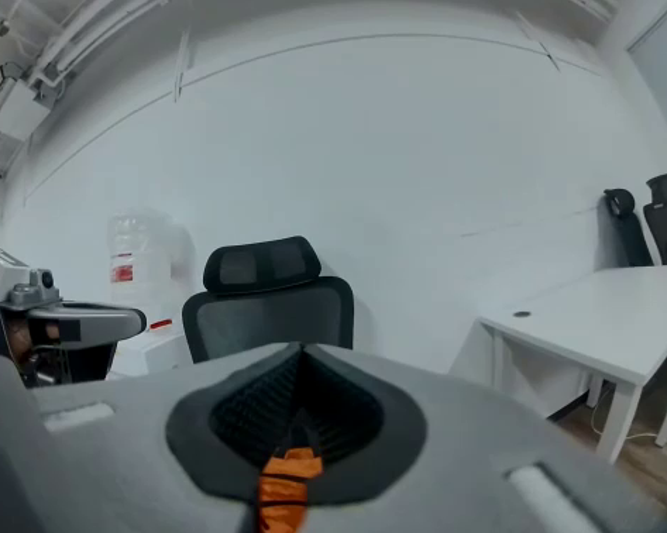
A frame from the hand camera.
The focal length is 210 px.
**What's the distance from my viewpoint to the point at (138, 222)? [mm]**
590 mm

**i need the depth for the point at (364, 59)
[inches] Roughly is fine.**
31 in

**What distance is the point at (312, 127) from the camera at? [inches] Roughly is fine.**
31 in

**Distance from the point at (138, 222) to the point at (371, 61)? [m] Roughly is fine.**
1.30 m

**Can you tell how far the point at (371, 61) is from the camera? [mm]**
793 mm

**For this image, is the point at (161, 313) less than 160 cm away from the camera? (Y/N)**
Y

